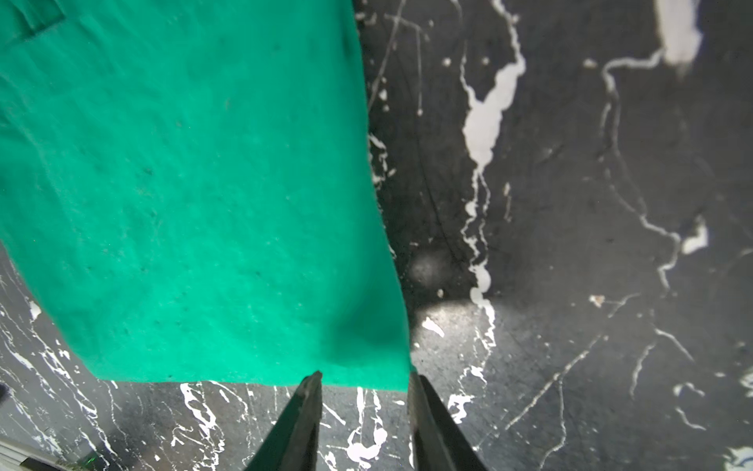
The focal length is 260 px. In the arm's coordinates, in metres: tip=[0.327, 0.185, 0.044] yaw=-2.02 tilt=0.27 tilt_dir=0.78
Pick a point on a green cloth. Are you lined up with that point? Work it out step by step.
Green cloth: at (191, 229)
Spot straight below the gripper: (385, 326)
Gap right in the image: about -0.088 m
Gap up in the image: about 0.041 m
Image right, in the arm's axes = (cos(yaw), sin(yaw)) = (cos(-2.02), sin(-2.02)) = (-0.434, -0.901)
Image up, in the arm's axes = (-sin(yaw), cos(yaw)) = (0.901, -0.434)
Move = gap right * image right + gap up * image up = -0.088 * (-0.434, -0.901) + 0.041 * (0.901, -0.434) = (0.075, 0.061) m
Target = tip + move = (0.327, 0.185) + (0.075, 0.061) = (0.402, 0.246) m
Distance to move = sqrt(0.075^2 + 0.061^2) = 0.097 m
Lined up (within 0.02 m)? 0.097 >= 0.02, so no
